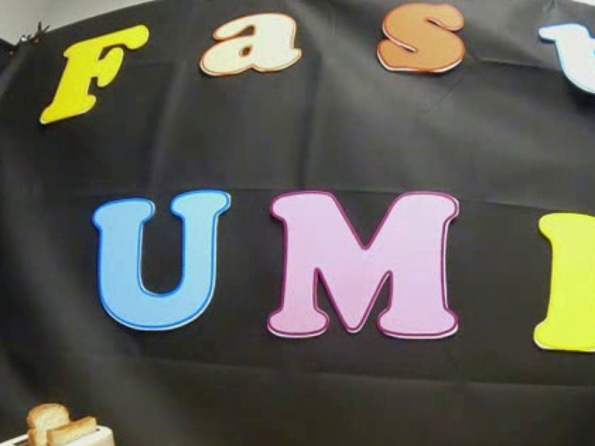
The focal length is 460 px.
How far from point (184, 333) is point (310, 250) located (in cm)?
29.9

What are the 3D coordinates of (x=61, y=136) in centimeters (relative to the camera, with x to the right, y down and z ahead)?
(-60.7, -29.6, 106.9)

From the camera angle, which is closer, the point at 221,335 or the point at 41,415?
the point at 41,415

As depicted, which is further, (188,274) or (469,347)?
(188,274)

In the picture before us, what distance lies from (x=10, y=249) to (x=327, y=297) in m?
0.821

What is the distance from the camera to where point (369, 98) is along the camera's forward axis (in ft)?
2.976

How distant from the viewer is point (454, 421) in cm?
69.0

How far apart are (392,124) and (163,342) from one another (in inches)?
25.49

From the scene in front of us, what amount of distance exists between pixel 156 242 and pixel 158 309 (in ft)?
0.507

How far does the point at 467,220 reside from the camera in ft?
2.600

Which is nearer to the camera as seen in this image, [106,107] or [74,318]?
[74,318]

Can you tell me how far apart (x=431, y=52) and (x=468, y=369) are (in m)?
0.748

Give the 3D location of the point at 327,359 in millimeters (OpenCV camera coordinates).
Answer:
(48, 270, 772)

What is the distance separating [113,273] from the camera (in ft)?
3.019

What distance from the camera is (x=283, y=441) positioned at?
0.748 m

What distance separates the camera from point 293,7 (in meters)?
1.027

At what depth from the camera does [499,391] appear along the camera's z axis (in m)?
0.688

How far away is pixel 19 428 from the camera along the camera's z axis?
896mm

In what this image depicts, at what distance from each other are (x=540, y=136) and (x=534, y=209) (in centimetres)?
18.3

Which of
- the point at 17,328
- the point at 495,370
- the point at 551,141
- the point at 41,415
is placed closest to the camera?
the point at 41,415

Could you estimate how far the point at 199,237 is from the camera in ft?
2.930

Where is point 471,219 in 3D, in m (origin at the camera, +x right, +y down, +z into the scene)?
(0.306, -0.017, 0.792)

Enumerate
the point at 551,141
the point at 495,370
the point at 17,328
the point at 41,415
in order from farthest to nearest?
the point at 17,328, the point at 551,141, the point at 495,370, the point at 41,415
